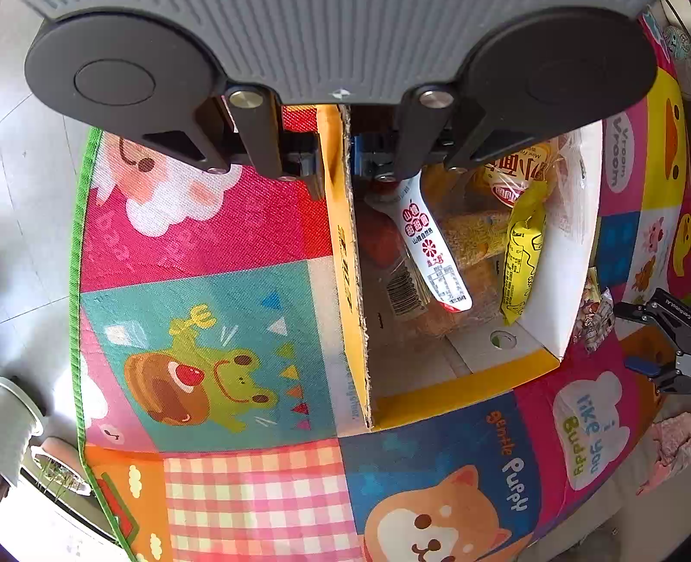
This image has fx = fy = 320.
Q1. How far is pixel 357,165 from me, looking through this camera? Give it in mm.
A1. Approx. 98 millimeters

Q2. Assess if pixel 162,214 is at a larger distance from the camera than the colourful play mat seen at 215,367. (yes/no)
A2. No

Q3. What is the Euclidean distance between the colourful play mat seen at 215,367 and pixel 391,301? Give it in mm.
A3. Approx. 152 millimeters

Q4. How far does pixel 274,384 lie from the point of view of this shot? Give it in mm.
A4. Approx. 255 millimeters

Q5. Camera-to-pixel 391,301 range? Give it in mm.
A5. Approx. 198 millimeters

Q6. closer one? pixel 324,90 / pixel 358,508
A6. Pixel 324,90

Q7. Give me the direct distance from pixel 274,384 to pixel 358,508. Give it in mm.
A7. Approx. 150 millimeters

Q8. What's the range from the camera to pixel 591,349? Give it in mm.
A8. Approx. 306 millimeters

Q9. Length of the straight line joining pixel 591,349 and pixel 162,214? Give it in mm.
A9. Approx. 467 millimeters

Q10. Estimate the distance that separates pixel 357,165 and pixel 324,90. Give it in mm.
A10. Approx. 45 millimeters

